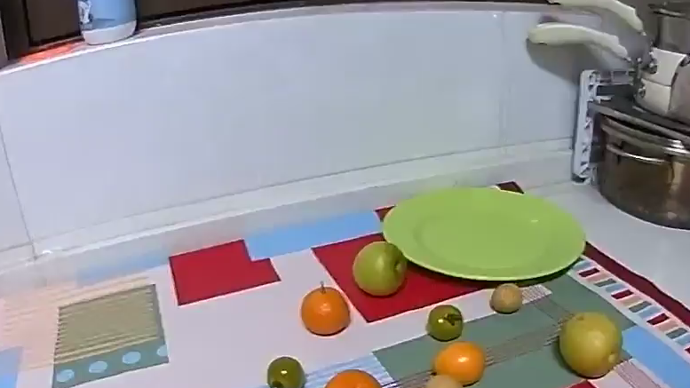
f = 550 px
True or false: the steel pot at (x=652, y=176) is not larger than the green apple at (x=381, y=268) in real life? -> False
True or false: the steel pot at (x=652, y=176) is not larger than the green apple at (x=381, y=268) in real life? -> False
